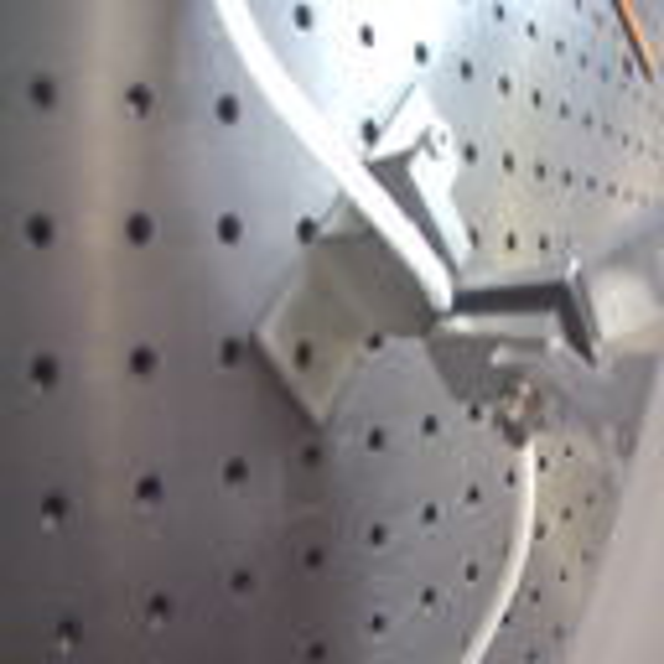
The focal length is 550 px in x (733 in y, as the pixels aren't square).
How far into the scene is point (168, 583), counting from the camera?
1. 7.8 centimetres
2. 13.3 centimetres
2.

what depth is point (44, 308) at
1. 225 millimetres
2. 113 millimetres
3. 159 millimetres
2.

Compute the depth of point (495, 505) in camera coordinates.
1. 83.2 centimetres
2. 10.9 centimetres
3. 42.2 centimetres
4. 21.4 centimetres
4.

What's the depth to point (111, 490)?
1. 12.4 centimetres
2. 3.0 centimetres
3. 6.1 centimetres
1.

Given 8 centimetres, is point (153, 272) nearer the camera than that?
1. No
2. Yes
1.

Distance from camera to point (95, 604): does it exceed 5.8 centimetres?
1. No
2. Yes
2.

